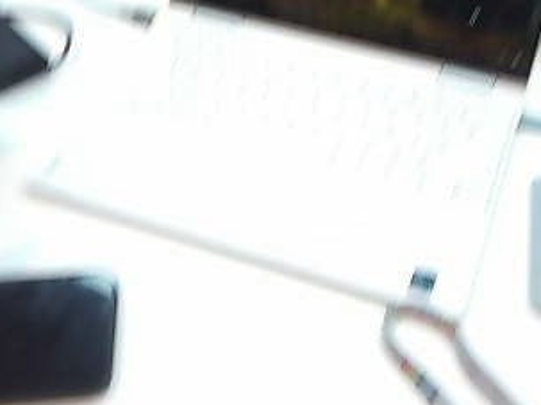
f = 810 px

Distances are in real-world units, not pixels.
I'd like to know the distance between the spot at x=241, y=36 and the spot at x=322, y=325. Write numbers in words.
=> two hundred sixty-four millimetres
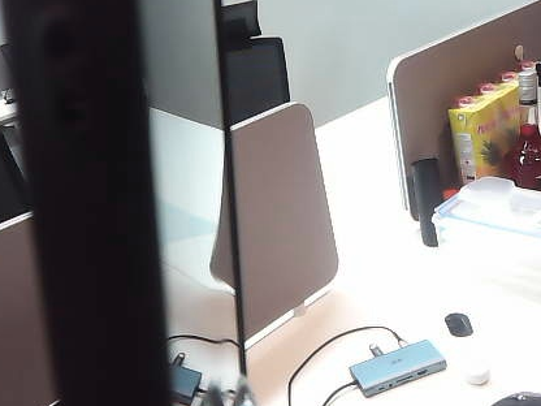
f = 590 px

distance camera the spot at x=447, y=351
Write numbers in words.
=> eight hundred forty millimetres
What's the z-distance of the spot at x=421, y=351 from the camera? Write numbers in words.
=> eight hundred thirty-six millimetres
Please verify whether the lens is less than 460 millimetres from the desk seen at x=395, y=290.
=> no
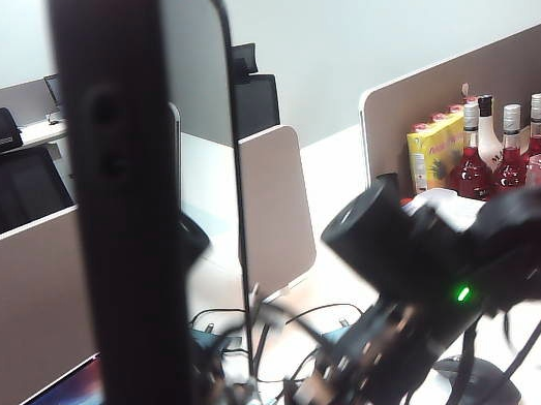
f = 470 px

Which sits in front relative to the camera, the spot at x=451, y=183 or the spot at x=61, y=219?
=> the spot at x=61, y=219
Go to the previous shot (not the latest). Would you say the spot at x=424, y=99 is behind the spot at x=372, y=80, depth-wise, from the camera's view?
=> no
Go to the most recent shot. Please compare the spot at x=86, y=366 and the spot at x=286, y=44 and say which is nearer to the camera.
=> the spot at x=86, y=366
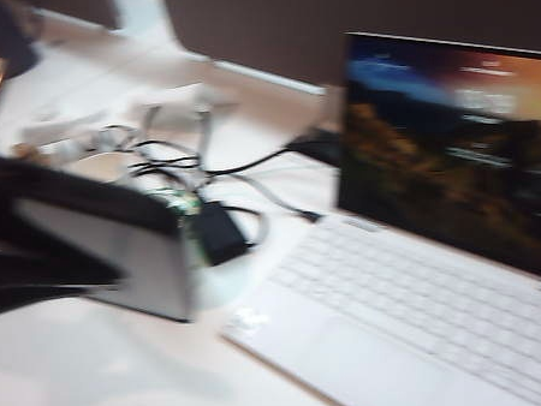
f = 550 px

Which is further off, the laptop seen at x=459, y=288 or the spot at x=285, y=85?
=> the spot at x=285, y=85
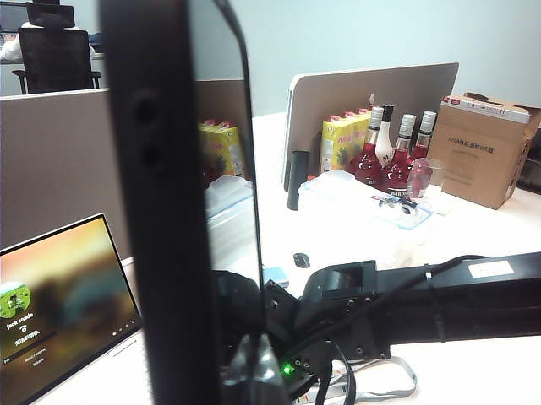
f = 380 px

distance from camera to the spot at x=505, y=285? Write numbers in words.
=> two hundred thirty-seven millimetres
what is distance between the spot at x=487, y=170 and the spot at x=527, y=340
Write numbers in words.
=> six hundred twenty-one millimetres
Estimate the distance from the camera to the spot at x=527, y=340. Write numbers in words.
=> six hundred seventy-nine millimetres
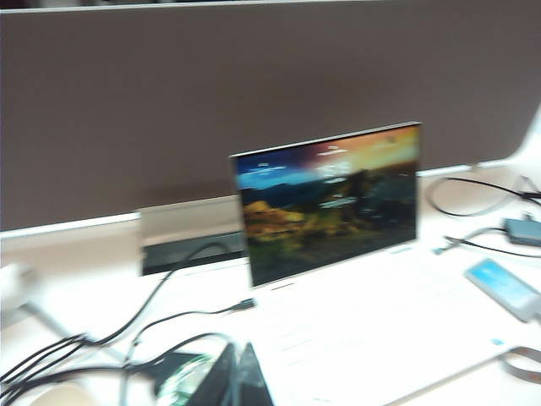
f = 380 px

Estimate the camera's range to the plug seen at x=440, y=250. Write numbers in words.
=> six hundred twenty-eight millimetres
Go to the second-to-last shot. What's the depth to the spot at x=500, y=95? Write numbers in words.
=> one thousand eight hundred forty-eight millimetres
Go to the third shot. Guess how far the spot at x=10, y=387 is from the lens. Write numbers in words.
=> six hundred fifty-one millimetres
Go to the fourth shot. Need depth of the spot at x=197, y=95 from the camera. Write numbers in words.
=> eight hundred forty-six millimetres
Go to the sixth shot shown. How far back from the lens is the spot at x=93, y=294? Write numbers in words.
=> five hundred fifty-eight millimetres
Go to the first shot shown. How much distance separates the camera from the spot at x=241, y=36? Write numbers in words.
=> six hundred thirty-seven millimetres
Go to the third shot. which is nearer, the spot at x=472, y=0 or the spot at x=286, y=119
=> the spot at x=472, y=0
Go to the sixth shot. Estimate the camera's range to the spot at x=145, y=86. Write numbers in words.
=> five hundred forty-eight millimetres
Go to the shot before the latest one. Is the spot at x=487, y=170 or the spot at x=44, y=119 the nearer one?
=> the spot at x=44, y=119
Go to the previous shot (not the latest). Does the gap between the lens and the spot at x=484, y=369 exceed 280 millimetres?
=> yes
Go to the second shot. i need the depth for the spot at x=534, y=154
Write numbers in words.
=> one thousand sixty-one millimetres
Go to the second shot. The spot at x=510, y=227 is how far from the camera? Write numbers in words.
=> eight hundred ninety-two millimetres
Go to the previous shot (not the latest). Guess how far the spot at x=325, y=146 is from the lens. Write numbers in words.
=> one thousand sixty-seven millimetres
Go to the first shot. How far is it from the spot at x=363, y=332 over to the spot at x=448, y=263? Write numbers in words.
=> sixty-nine millimetres
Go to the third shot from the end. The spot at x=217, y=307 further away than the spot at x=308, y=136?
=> no
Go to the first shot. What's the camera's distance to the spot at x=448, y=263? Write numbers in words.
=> four hundred ninety-one millimetres
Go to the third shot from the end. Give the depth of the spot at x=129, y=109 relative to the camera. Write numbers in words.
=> nine hundred seventy-one millimetres
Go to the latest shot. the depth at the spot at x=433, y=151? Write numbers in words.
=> seven hundred sixty-one millimetres
